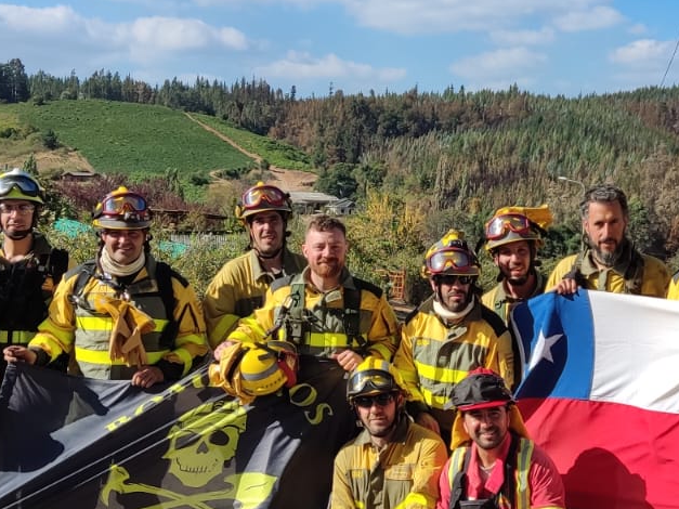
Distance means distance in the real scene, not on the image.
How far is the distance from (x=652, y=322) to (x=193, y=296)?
3.00 metres

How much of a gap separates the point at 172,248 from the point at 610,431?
60.6 ft

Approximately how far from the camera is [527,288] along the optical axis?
6.22 meters

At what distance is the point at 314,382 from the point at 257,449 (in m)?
0.52

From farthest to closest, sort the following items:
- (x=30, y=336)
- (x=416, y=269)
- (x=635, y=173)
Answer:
1. (x=635, y=173)
2. (x=416, y=269)
3. (x=30, y=336)

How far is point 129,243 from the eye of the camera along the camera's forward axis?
6.52 meters

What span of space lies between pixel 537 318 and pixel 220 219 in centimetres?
4294

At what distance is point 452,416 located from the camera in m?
5.81

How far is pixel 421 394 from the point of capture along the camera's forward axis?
5.84 metres

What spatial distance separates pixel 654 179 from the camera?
63.3 m

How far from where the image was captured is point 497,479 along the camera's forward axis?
5190mm

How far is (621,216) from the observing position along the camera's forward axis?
5921 millimetres

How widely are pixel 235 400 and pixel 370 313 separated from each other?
969 mm

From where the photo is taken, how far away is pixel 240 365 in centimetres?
582

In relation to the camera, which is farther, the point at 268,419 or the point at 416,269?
the point at 416,269

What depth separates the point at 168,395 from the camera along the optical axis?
611 cm

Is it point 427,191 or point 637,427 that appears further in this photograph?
point 427,191

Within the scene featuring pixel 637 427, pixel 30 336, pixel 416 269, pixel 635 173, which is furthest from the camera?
pixel 635 173

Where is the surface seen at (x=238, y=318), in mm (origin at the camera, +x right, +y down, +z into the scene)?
(-679, 446, 6968)

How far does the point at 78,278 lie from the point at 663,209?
4667 centimetres

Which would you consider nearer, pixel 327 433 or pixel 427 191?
pixel 327 433

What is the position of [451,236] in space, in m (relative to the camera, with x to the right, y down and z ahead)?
(0.67, -0.11, 5.86)

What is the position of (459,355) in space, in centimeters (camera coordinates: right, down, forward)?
(71, 59, 571)
